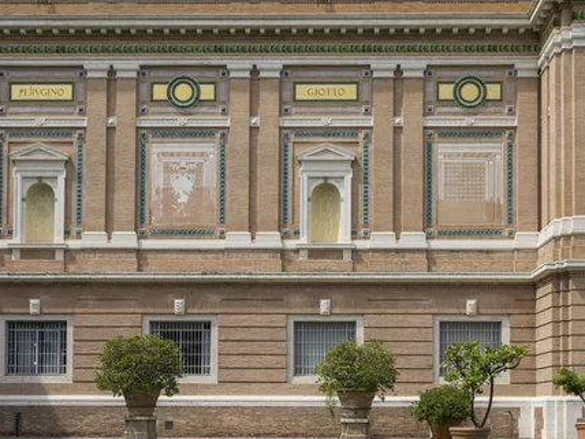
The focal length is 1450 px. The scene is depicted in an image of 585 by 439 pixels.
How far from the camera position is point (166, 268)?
45.9 meters

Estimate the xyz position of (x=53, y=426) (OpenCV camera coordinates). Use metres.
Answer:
(-7.40, 6.40, 44.87)

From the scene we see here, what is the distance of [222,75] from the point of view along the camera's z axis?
46568 mm

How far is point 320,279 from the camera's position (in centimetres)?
4549

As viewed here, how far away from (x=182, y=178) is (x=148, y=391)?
29.6 ft

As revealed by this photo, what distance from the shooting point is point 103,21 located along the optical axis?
46.1m

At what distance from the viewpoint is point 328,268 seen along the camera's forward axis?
4594 cm

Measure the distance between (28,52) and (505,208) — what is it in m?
16.0

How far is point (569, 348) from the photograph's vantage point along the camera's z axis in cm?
4242

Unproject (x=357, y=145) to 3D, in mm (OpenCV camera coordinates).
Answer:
(2069, -2353, 46340)

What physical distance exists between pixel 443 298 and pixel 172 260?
8.61 metres

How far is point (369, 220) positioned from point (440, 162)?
9.57ft

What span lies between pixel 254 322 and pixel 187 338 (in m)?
2.21

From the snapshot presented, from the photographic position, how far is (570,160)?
43.1 metres

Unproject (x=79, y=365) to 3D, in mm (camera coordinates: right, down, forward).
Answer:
(-6682, 4599, 45517)

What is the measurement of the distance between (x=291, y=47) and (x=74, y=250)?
9500 mm

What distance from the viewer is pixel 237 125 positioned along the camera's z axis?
4626 centimetres

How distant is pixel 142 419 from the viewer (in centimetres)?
3938
